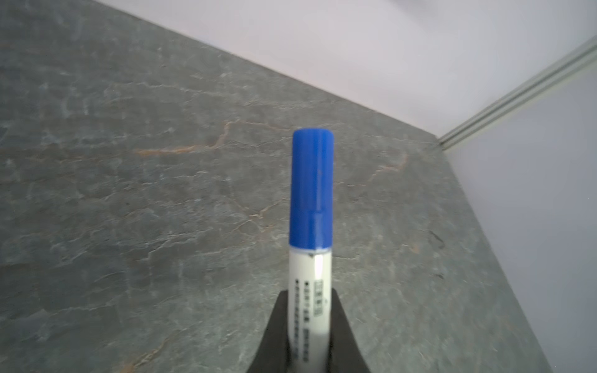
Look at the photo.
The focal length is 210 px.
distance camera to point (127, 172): 19 cm
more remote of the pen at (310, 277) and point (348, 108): point (348, 108)
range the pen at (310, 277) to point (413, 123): 61 cm
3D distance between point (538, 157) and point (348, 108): 48 cm
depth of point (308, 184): 6 cm
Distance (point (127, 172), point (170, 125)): 7 cm
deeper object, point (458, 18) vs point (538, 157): point (538, 157)
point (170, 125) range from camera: 23 cm
